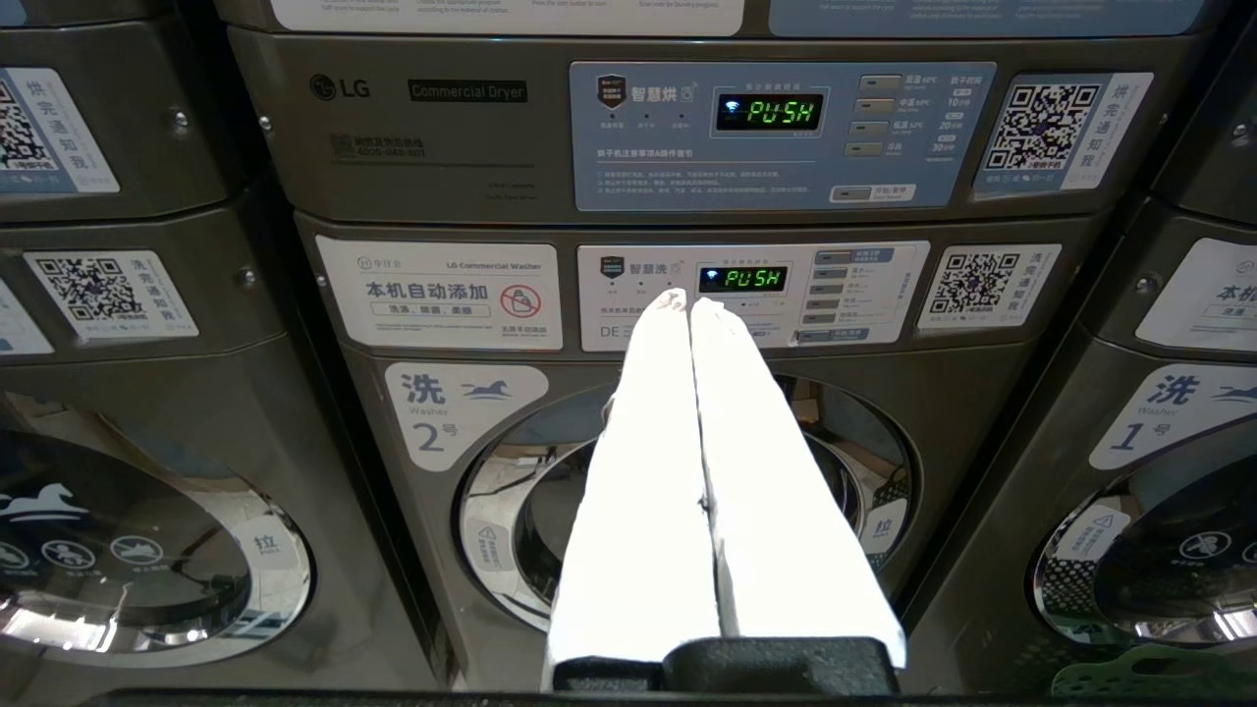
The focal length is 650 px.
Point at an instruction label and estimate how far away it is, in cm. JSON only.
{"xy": [429, 296], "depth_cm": 51.8}
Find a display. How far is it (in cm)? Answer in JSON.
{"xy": [748, 111], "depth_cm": 42.7}
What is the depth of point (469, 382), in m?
0.58
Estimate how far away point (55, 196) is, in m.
0.46
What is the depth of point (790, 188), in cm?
46.2
